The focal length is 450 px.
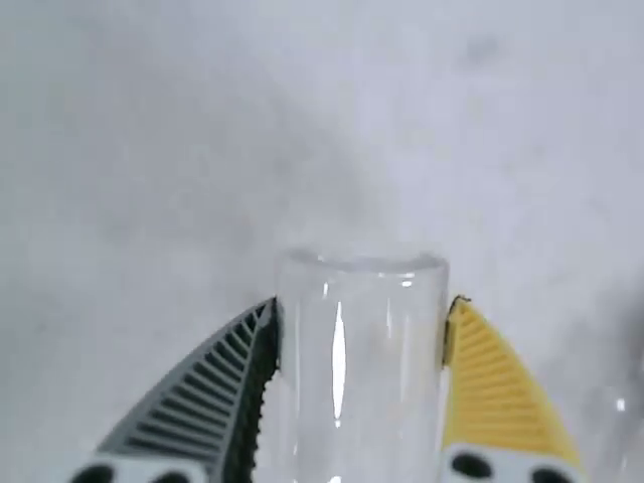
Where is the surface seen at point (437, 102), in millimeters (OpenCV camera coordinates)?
(42, -52, 168)

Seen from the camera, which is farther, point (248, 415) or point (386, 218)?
point (386, 218)

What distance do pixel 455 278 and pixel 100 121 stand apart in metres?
0.14

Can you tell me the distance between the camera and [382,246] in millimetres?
165

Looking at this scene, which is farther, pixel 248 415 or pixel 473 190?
pixel 473 190

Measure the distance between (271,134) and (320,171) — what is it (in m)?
0.02

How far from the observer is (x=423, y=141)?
16.7 centimetres

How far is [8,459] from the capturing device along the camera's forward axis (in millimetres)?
143

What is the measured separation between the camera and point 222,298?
0.16m

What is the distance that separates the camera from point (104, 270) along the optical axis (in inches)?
5.89

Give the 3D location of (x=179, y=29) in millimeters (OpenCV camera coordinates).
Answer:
(-48, -72, 153)

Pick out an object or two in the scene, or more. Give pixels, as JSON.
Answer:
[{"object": "held bottle", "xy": [359, 382]}]

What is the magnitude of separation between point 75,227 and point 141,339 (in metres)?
0.04

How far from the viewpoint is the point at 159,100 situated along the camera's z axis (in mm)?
153

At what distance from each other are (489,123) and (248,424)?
138 millimetres

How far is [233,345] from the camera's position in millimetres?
109

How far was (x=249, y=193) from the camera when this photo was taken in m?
0.16
